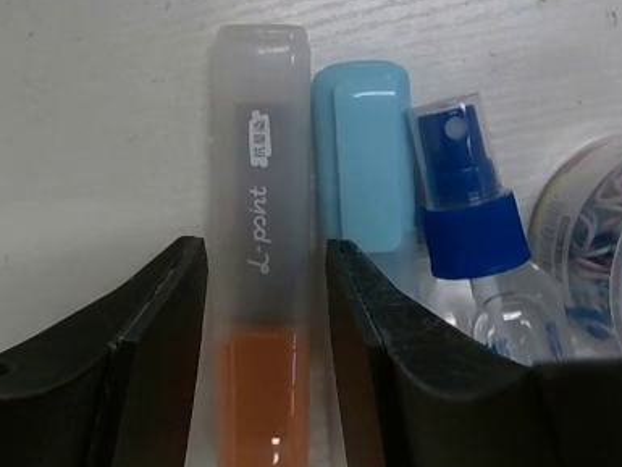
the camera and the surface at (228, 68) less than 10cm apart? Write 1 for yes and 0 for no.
0
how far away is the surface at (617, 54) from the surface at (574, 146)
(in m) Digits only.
0.026
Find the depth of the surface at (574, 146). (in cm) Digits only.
16.4
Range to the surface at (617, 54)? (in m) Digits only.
0.160
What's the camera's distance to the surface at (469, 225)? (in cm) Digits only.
14.3
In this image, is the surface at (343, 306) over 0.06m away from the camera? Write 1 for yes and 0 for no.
1
